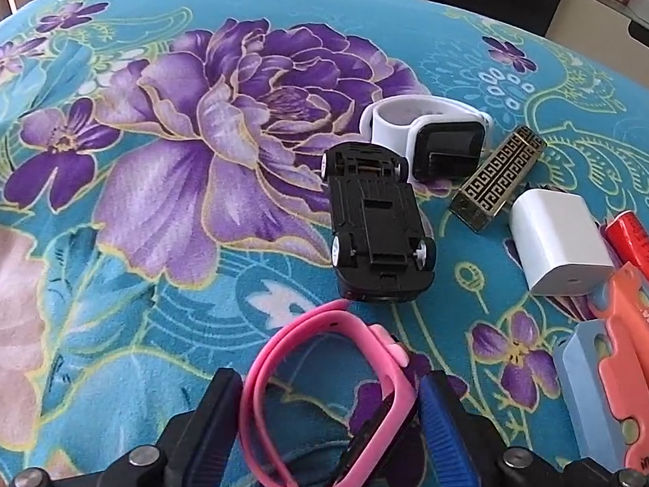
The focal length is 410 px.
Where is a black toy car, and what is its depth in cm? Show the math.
Location: (383, 255)
Edge pixels: (331, 227), (421, 216)
Size in the image = sqrt((421 - 331)^2 + (227 - 216)^2) = 91 px
Actual size: about 3.3 cm
Depth = focal length * actual size / size in the image = 410 * 3.3 / 91 = 14.9 cm
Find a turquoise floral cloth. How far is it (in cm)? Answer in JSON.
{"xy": [98, 216], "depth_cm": 15.6}
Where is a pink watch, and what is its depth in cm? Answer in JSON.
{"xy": [387, 358], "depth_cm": 12.7}
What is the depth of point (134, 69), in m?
0.21
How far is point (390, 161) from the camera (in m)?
0.17
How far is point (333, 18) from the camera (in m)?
0.26
